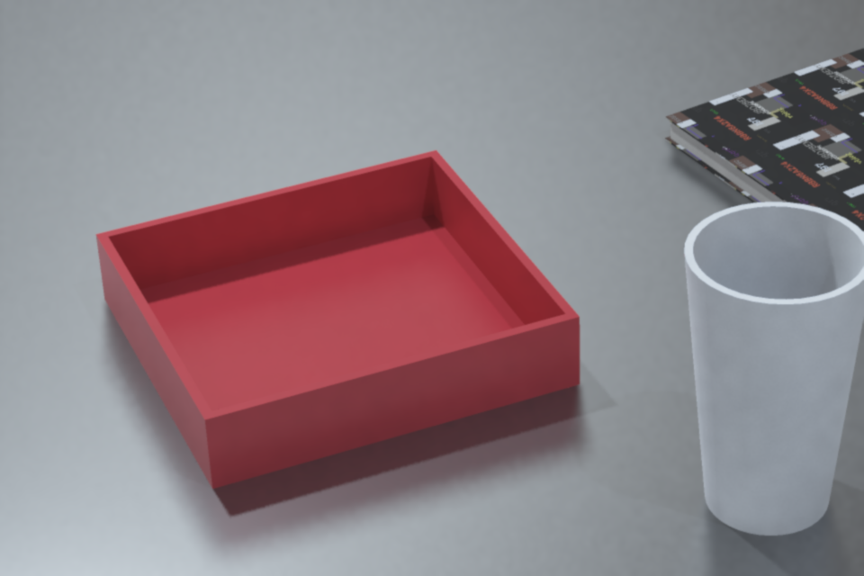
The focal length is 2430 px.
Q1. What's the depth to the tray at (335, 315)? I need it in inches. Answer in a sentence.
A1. The depth of the tray at (335, 315) is 40.5 inches.

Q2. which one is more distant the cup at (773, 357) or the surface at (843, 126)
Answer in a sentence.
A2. Measured from the camera, the farther of the cup at (773, 357) and the surface at (843, 126) is the surface at (843, 126).

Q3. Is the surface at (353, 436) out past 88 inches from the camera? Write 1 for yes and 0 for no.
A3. 0

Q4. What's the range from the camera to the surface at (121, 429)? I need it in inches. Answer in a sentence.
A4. The z-distance from the camera to the surface at (121, 429) is 38.3 inches.

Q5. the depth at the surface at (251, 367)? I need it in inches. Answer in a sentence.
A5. The surface at (251, 367) appears at a camera distance of 39.4 inches.

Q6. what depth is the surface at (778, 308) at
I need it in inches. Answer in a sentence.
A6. From the look of it, the surface at (778, 308) is 32.9 inches from the camera.

